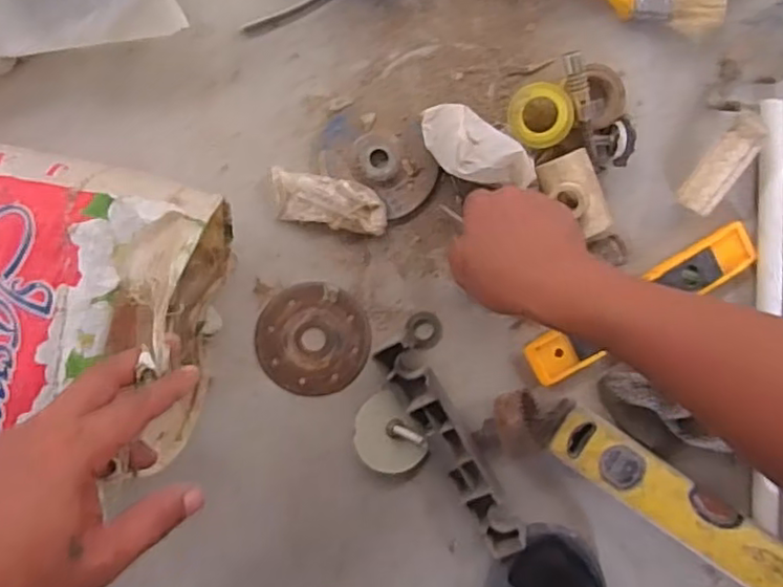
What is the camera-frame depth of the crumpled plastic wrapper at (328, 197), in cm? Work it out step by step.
Opposite edges: (273, 192), (387, 213)
True size across the line of sight: about 9.3 cm
Apparent size = sqrt((387 - 273)^2 + (213 - 192)^2) = 116 px
Focal length: about 660 px
Depth = focal length * true size / apparent size = 660 * 9.3 / 116 = 52.9 cm
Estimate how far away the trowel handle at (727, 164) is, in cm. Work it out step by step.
Opposite edges: (759, 115), (686, 208)
True size across the line of sight: about 9.8 cm
Apparent size = sqrt((759 - 686)^2 + (208 - 115)^2) = 118 px
Depth = focal length * true size / apparent size = 660 * 9.8 / 118 = 54.8 cm
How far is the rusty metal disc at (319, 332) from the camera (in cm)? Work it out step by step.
Opposite edges: (253, 339), (371, 339)
True size across the line of sight: about 9.5 cm
Apparent size = 371 - 253 = 118 px
Depth = focal length * true size / apparent size = 660 * 9.5 / 118 = 53.1 cm
